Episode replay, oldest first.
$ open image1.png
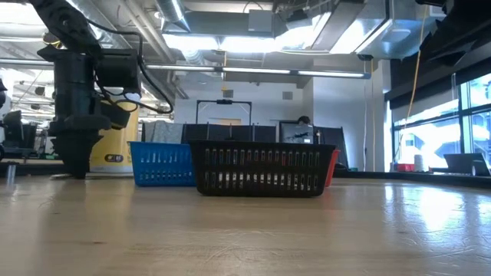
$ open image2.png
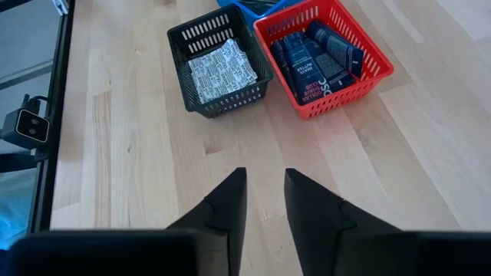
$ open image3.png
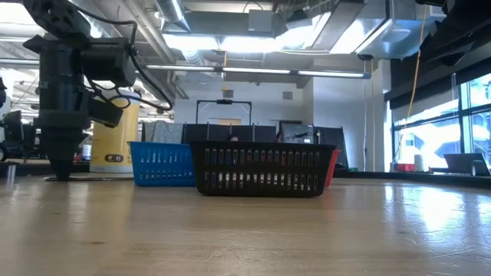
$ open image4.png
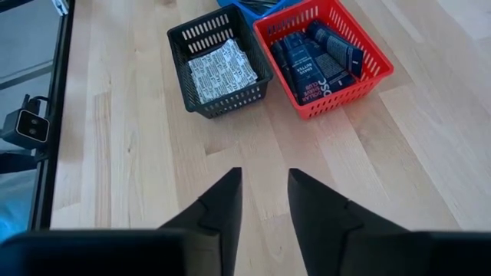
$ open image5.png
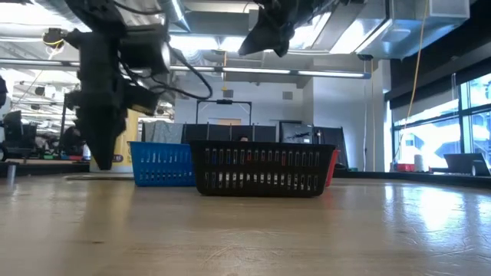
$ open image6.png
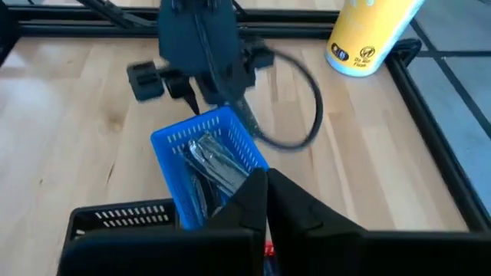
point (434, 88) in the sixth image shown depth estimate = 1.639 meters.
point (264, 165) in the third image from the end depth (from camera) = 0.307 meters.
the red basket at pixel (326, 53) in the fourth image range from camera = 0.330 meters.
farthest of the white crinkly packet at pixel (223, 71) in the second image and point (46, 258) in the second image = The white crinkly packet at pixel (223, 71) in the second image.
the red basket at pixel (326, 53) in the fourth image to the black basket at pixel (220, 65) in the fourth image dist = 0.148 meters.
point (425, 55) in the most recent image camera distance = 1.809 meters.
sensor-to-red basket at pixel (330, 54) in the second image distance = 0.327 meters.
